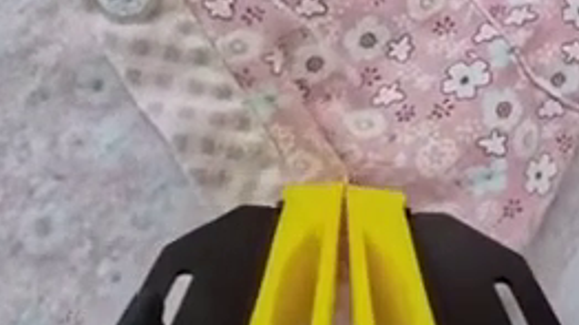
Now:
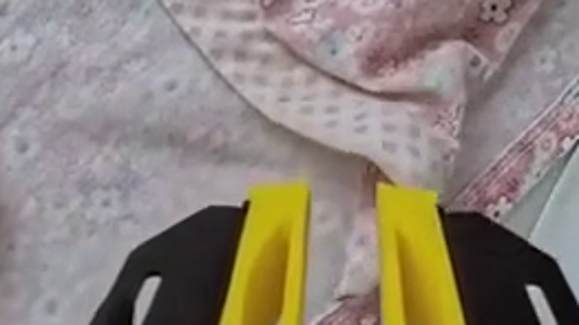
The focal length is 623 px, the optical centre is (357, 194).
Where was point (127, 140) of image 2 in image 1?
out of view
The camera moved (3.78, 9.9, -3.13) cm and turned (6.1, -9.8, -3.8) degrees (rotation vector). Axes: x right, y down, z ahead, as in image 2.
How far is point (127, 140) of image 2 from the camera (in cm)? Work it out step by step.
Same point in image 1: out of view, so can't triangulate
Depth by eye ~ 18.5 cm
